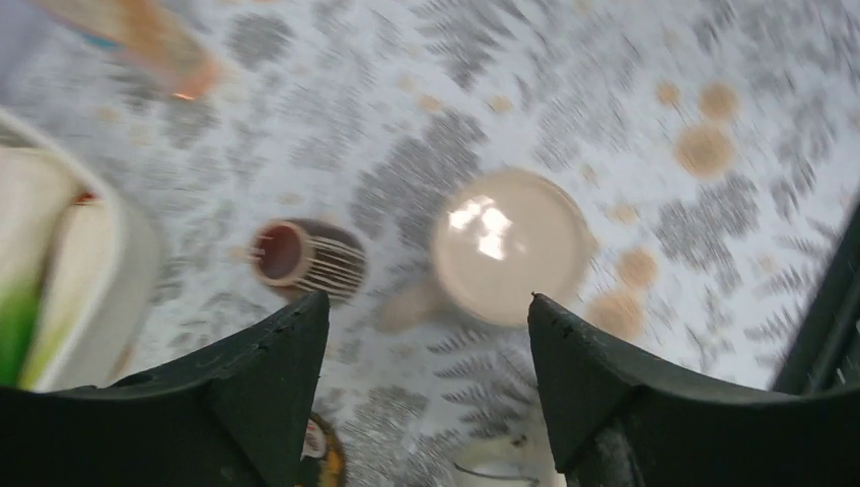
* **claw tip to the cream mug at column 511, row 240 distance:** 7 cm.
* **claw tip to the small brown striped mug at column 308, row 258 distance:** 14 cm.
